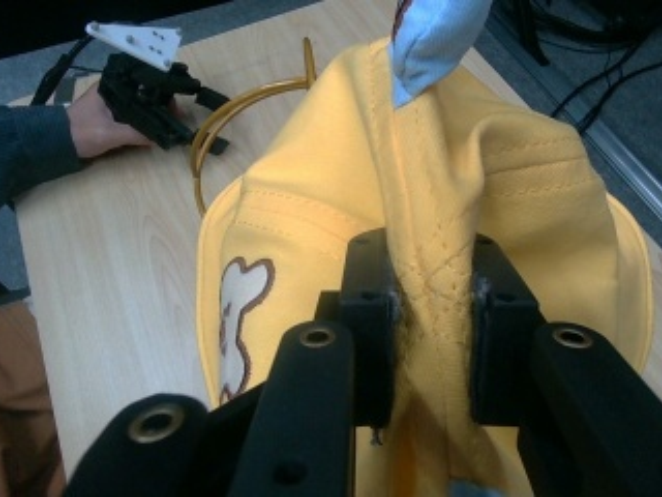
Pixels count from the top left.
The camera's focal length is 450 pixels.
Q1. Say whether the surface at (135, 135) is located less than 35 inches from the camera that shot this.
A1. yes

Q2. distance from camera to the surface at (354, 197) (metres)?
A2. 0.120 metres

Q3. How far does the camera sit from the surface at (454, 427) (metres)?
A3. 0.084 metres

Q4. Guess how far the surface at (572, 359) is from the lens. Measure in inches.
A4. 2.5 inches

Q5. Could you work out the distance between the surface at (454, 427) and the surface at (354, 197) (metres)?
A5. 0.062 metres

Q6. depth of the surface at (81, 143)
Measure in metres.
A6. 0.506 metres

